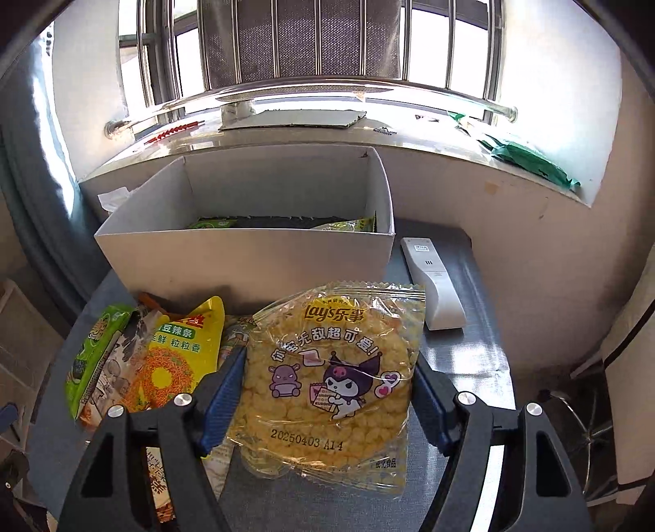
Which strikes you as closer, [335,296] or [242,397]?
[242,397]

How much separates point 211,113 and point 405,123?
0.698m

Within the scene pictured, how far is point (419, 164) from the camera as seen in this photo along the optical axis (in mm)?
315

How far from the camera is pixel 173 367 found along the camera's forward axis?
15.1cm

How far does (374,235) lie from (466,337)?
168 millimetres

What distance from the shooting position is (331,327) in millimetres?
106

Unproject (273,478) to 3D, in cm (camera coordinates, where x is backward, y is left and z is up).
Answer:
(-15.0, 3.8, -15.2)

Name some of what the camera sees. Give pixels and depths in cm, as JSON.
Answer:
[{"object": "yellow spicy-strip bag", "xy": [180, 356], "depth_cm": 15.8}]

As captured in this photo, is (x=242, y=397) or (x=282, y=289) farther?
(x=282, y=289)

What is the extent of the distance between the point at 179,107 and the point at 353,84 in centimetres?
60.6

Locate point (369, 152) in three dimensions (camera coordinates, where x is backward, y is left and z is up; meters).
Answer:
(-0.292, -0.061, 0.169)

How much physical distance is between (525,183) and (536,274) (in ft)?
0.761

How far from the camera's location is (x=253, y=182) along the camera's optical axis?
1.115ft

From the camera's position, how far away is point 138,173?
14.43 inches

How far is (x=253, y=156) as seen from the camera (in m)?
0.310

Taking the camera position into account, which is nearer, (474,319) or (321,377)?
(321,377)

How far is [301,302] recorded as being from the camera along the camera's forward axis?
0.116 meters

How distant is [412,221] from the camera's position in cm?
38.3
